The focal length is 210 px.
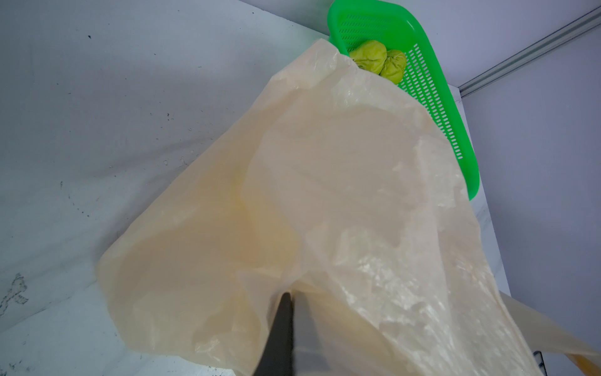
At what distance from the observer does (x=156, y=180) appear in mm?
257

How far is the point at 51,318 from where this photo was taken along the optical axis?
0.648 feet

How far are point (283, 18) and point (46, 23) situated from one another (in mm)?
332

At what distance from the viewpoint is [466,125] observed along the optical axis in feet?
2.26

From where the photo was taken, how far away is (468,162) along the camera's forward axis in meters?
0.43

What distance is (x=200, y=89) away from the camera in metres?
0.30

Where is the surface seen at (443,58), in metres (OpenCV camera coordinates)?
(0.406, -0.323, 0.578)

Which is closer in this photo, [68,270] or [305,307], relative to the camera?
[305,307]

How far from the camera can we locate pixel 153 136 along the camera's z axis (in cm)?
26.5

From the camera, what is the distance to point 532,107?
1.902ft

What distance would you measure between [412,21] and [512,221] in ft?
1.96

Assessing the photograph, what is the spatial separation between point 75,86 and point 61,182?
0.10 meters

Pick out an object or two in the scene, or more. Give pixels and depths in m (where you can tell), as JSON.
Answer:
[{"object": "pears", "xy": [370, 59], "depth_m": 0.405}, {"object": "bag", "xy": [324, 195]}, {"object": "basket", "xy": [432, 98], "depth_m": 0.445}]

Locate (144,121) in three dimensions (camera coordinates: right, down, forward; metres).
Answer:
(-0.188, -0.074, 0.264)

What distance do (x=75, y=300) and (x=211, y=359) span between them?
0.474ft

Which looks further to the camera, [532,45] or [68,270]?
[532,45]

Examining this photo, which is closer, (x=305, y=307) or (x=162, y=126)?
(x=305, y=307)

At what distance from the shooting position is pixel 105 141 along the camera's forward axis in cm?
24.2
